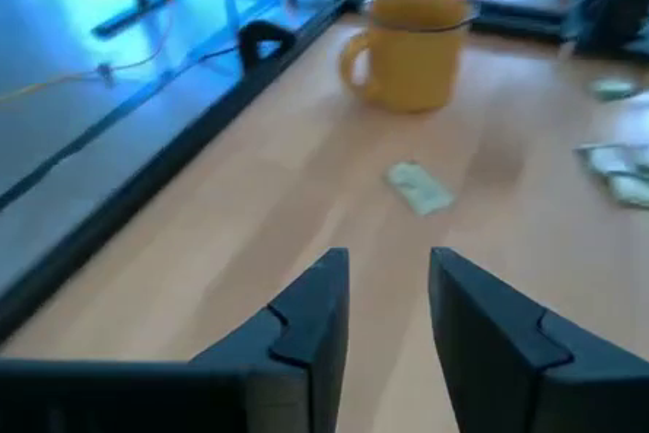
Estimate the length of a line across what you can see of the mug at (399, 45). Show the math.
Real size: about 10.3 cm
Edges: (357, 35), (458, 60)
Apparent size = sqrt((458 - 357)^2 + (60 - 35)^2) = 104 px
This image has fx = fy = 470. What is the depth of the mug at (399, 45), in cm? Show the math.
Depth = focal length * real size / apparent size = 470 * 10.3 / 104 = 46.5 cm
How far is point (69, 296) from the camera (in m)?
0.336
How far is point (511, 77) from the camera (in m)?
0.552
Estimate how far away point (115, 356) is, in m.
0.301
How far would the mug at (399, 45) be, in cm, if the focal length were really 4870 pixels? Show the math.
Depth = focal length * real size / apparent size = 4870 * 10.3 / 104 = 482.3 cm
